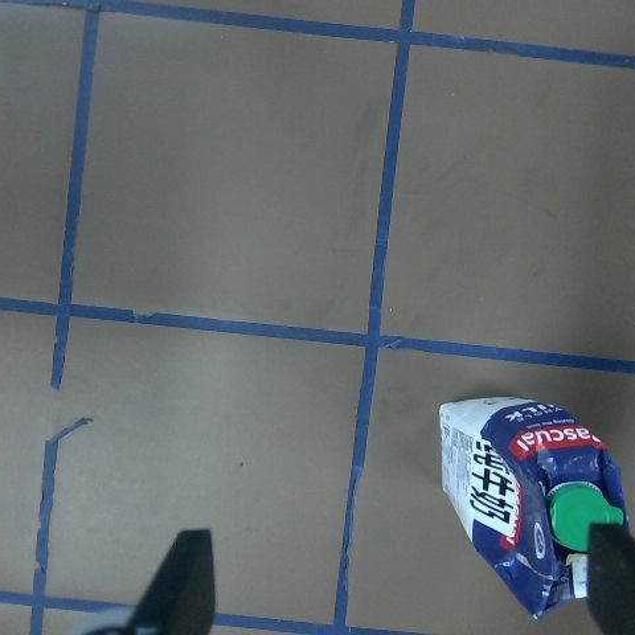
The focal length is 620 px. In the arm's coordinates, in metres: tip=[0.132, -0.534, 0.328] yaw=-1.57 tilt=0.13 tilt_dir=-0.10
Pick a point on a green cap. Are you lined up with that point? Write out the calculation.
Green cap: pixel (578, 503)
Spot straight below the gripper: (362, 396)
Gap right in the picture ~ 0.102 m
Gap up in the picture ~ -0.035 m
Picture right, in the arm's axes = (cos(yaw), sin(yaw)) = (cos(-1.57), sin(-1.57)) = (0.001, -1.000)
Picture up, in the arm's axes = (-sin(yaw), cos(yaw)) = (1.000, 0.001)
Move = gap right * picture right + gap up * picture up = 0.102 * (0.001, -1.000) + (-0.035) * (1.000, 0.001) = (-0.035, -0.102) m
Goal = tip + move = (0.132, -0.534) + (-0.035, -0.102) = (0.097, -0.636) m
Length of the move = sqrt((-0.035)**2 + (-0.102)**2) = 0.108 m
Lined up (within 0.02 m)? 0.108 >= 0.02, so no
